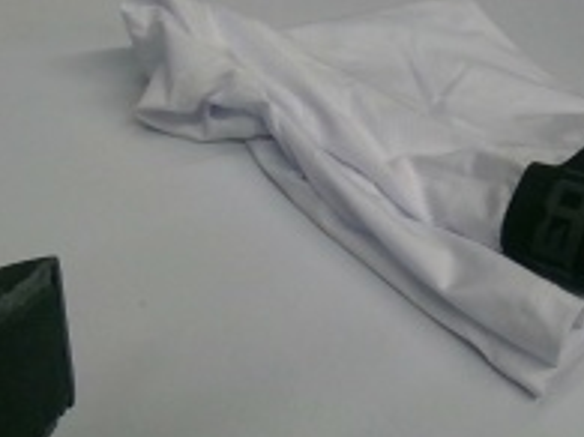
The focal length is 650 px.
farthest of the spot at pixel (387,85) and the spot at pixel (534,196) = The spot at pixel (387,85)
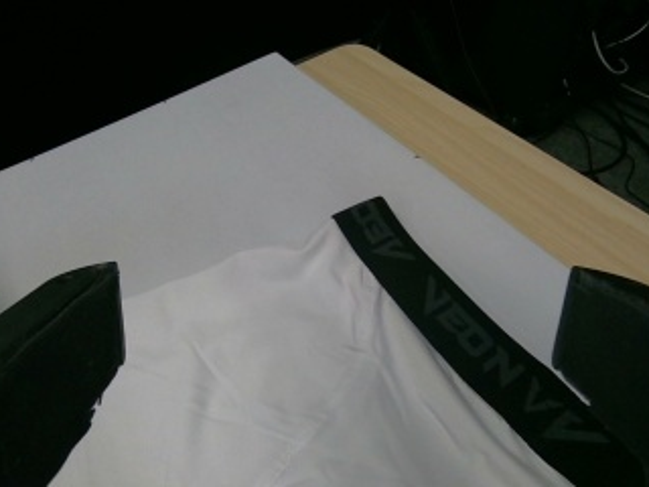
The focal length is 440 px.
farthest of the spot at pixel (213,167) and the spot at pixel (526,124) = The spot at pixel (526,124)
